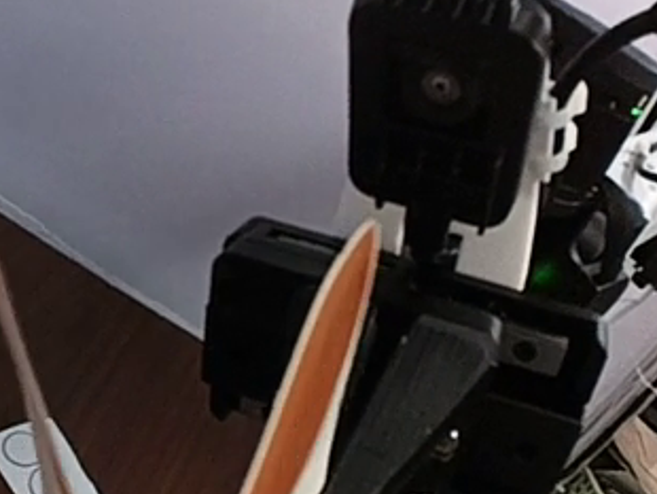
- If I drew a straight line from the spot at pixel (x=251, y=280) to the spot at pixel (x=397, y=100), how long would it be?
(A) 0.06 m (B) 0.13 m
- (A)
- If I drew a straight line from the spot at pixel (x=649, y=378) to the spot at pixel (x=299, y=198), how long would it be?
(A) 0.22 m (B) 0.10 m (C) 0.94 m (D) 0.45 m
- (D)
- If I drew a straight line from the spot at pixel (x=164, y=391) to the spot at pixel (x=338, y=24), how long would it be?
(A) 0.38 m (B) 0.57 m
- (A)
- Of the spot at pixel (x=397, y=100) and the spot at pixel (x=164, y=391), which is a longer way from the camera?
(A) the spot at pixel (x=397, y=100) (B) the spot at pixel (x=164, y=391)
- (B)
